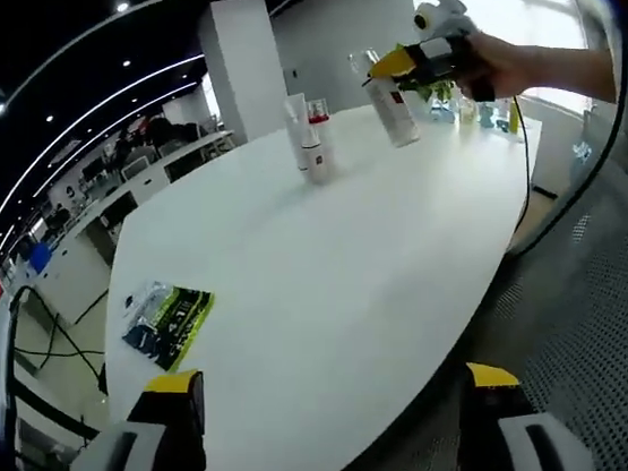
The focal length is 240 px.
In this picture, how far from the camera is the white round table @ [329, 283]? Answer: 10.0 in
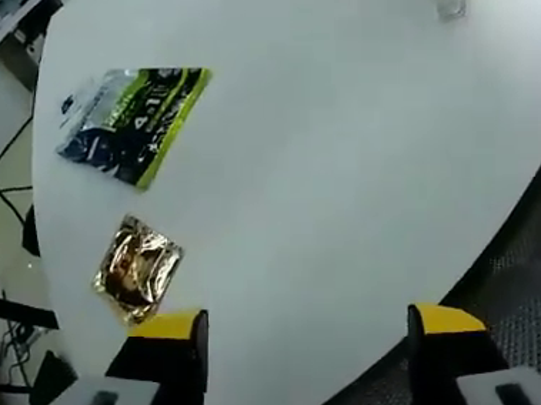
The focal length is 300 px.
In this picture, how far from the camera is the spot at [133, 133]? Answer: 9.2 in
